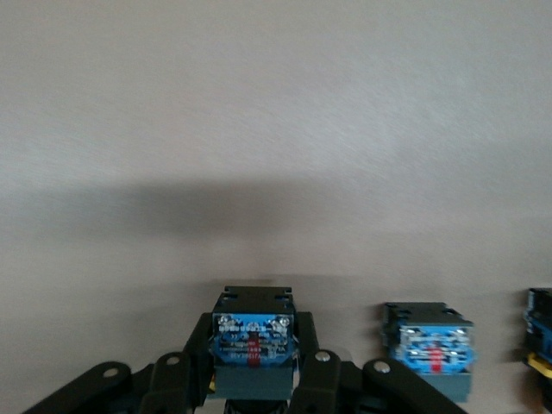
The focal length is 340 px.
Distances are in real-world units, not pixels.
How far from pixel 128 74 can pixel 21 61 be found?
0.054 meters

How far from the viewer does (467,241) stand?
0.173 m

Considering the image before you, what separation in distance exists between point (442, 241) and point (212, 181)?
124 millimetres

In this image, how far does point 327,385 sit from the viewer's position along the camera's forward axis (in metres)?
0.096

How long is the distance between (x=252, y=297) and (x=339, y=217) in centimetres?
6.0

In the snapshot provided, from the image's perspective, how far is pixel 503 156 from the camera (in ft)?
0.549

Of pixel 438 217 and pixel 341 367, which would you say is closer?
pixel 341 367

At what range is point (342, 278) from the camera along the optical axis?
176mm

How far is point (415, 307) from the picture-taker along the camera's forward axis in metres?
0.171

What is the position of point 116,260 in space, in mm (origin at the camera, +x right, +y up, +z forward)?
(-87, -28, 178)

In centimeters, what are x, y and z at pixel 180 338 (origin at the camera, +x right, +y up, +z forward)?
(-5.3, -7.1, 18.2)

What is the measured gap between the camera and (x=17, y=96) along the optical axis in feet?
0.551

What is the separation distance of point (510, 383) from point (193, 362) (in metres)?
0.174

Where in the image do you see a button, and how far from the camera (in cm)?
(253, 343), 13.2 cm

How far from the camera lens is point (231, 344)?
0.132m

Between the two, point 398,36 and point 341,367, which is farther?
point 398,36

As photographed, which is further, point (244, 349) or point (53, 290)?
point (53, 290)

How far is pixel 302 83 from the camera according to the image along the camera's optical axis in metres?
0.165
